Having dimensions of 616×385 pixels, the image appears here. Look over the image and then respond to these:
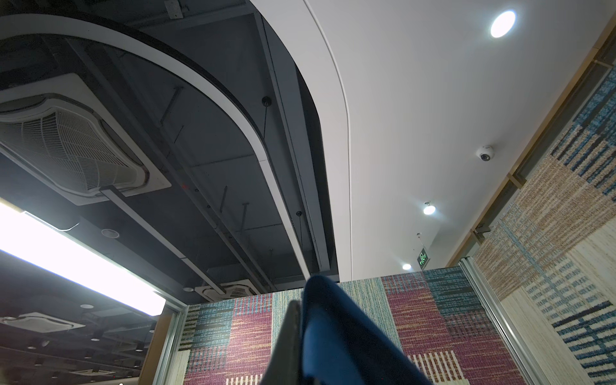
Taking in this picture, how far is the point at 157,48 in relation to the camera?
4.033 feet

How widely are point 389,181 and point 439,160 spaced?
1.454 ft

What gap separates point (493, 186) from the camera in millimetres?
2229

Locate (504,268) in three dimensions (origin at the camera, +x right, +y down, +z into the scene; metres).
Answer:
(0.547, 0.200, 0.592)

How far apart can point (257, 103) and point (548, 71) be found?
2351mm

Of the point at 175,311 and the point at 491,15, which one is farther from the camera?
the point at 491,15

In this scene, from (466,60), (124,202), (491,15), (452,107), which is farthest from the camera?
(124,202)

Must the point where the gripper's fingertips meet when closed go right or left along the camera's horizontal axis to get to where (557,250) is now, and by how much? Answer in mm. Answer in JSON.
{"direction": "right", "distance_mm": 517}

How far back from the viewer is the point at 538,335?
1.728ft

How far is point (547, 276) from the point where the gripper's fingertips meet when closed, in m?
0.666

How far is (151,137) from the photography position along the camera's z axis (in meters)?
1.930

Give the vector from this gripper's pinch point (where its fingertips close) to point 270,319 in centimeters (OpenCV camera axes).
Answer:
(-11.5, 36.1, 64.2)

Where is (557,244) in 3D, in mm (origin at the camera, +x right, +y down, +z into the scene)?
(512, 103, 439)

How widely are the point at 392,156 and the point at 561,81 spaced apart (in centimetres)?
119.7

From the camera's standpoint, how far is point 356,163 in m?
1.882

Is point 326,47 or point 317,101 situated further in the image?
point 317,101

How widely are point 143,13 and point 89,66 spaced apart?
0.487m

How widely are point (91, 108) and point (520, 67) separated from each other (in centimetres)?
293.5

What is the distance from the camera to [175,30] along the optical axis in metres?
1.559

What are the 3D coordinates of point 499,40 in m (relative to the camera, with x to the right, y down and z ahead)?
(1.175, -0.848, 1.311)

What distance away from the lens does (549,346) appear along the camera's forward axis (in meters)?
0.503

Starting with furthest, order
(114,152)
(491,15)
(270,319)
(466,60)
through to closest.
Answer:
1. (114,152)
2. (466,60)
3. (491,15)
4. (270,319)

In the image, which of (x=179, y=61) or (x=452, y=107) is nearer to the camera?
(x=179, y=61)

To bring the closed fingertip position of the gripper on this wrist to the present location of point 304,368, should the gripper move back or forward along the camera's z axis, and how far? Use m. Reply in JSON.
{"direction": "back", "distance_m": 0.032}

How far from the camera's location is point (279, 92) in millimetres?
1907

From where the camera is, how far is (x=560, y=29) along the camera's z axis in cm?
129.7

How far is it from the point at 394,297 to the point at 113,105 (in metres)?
2.160
